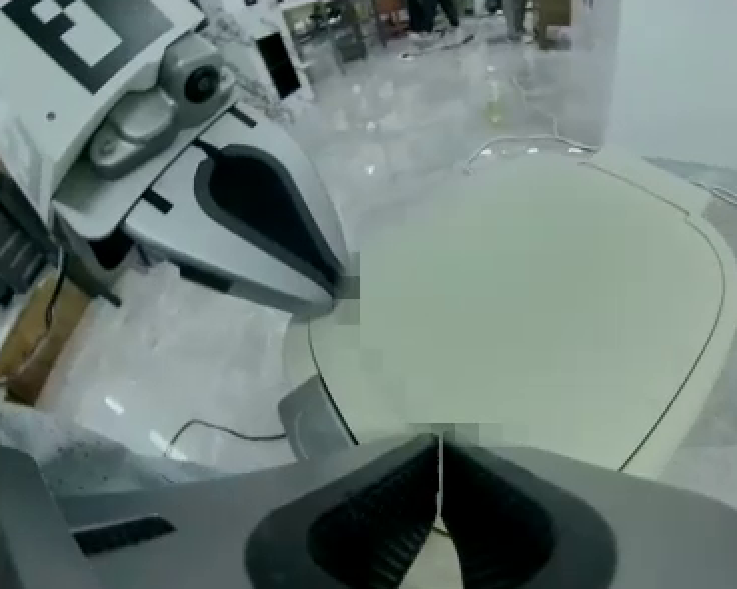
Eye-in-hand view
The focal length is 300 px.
Q1. In this picture, how far from the camera is point (264,462) (centimeters)? Use a full sentence.
A1. As far as I can tell, point (264,462) is 60 cm from the camera.

Q2. I'm trying to figure out if point (494,28) or point (282,76) is closer to the camera. Which? Use a full sentence.
A2. In the depth comparison of point (494,28) and point (282,76), the closer one is point (282,76).

Q3. Which is at less depth: point (272,72) or point (656,96)? Use a full sentence.
A3. Comparing how far point (272,72) and point (656,96) are from the camera, the nearer is point (656,96).

